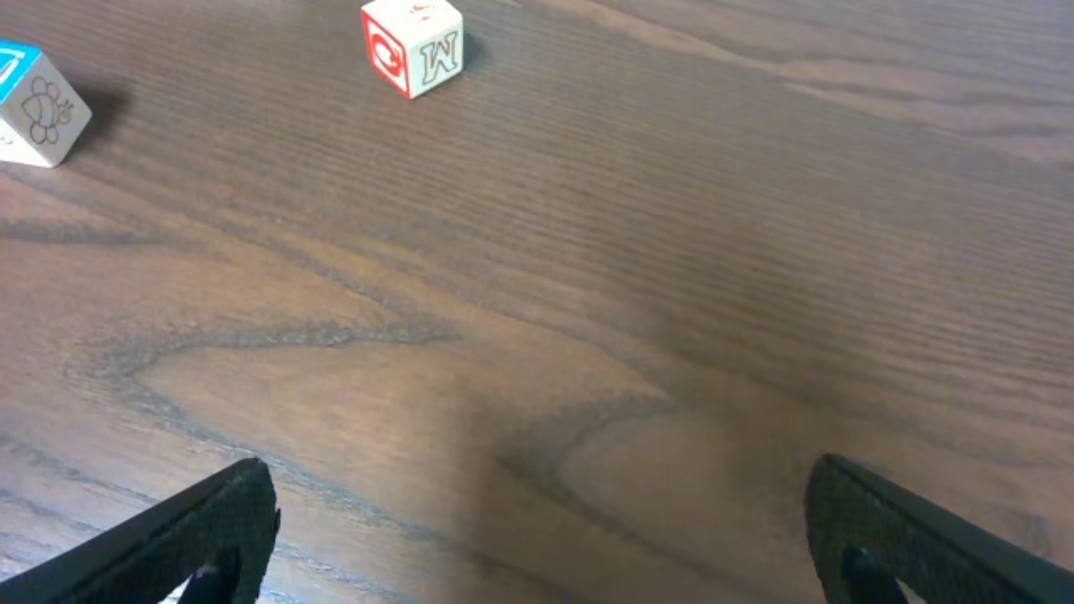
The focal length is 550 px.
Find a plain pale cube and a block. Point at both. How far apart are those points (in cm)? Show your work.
Plain pale cube: at (411, 27), depth ≈ 21.8 cm
Block: at (42, 108), depth ≈ 19.4 cm
Offset across the image ≈ 13.4 cm
Depth offset = 21.8 − 19.4 = 2.4 cm
Distance = √(offset across the image² + depth offset²) = √(13.4² + 2.4²) = 13.6 cm
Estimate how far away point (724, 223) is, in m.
0.23
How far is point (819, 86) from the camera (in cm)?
27.6
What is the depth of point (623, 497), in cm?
17.6
